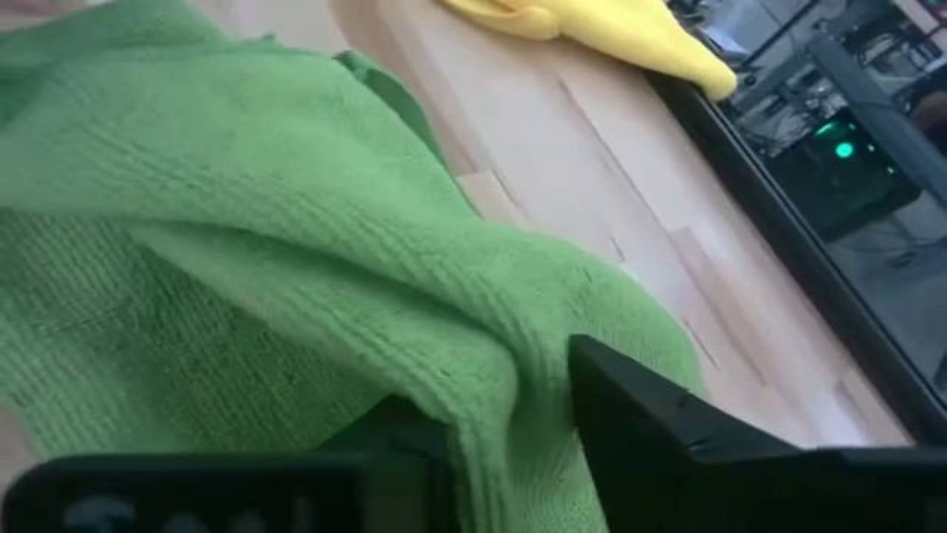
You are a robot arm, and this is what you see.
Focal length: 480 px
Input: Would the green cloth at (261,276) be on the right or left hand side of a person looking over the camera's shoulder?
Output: left
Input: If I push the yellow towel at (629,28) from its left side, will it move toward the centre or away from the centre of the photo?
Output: away from the centre
